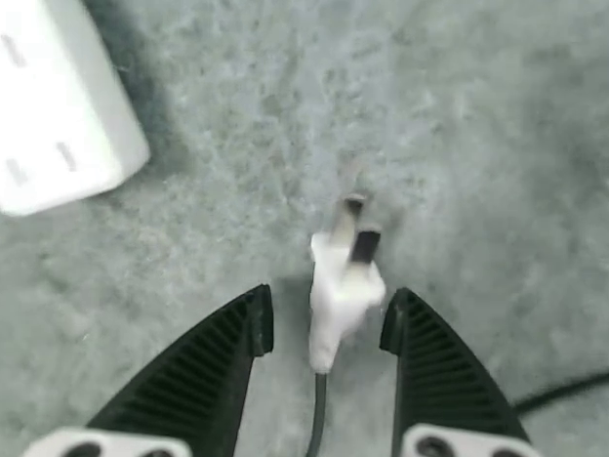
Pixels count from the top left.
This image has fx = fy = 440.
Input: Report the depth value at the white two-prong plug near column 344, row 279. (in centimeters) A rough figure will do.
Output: That's 12cm.
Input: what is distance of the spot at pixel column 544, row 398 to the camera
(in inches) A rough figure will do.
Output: About 6in.
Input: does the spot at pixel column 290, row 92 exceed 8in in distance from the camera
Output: No.
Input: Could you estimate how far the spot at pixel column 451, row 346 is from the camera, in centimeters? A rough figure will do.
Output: 10cm, roughly.
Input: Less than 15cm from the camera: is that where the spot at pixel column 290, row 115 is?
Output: Yes.
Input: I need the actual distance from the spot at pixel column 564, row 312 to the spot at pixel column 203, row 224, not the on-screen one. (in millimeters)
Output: It comes to 109mm.
